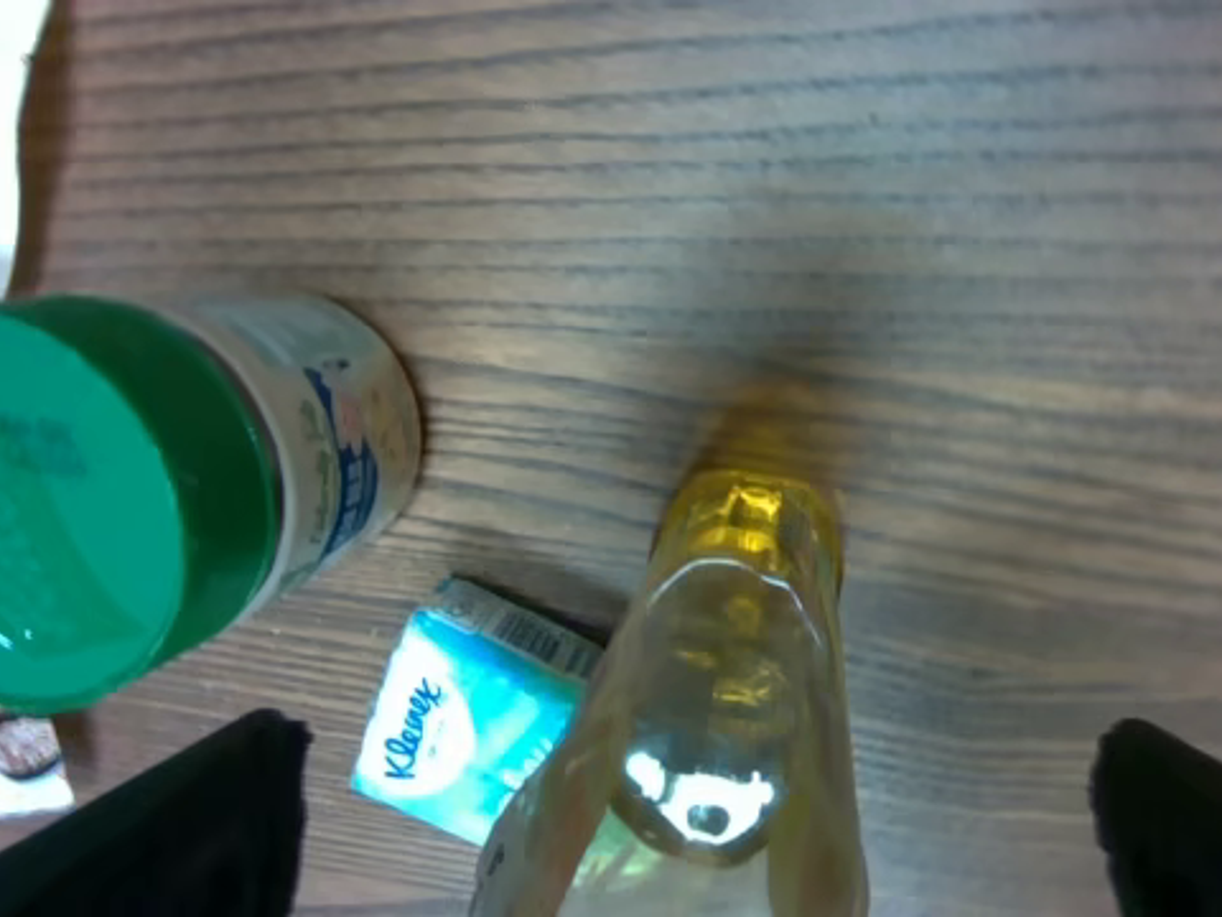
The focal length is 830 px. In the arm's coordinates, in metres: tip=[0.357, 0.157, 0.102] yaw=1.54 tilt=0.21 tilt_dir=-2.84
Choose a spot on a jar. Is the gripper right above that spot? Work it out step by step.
Jar: at (171, 444)
Going straight down, the gripper lands at: (755, 498)
Error right in the image ≈ -0.087 m
Error up in the image ≈ 0.028 m
Image right, in the arm's axes = (cos(yaw), sin(yaw)) = (cos(1.54), sin(1.54)) = (0.031, 1.000)
Image up, in the arm's axes = (-sin(yaw), cos(yaw)) = (-1.000, 0.031)
Move = error right * image right + error up * image up = -0.087 * (0.031, 1.000) + 0.028 * (-1.000, 0.031) = (-0.031, -0.086) m
Target = tip + move = (0.357, 0.157) + (-0.031, -0.086) = (0.326, 0.071) m
Distance to move = sqrt((-0.031)^2 + (-0.086)^2) = 0.091 m
Lined up (within 0.02 m)? 0.091 >= 0.02, so no
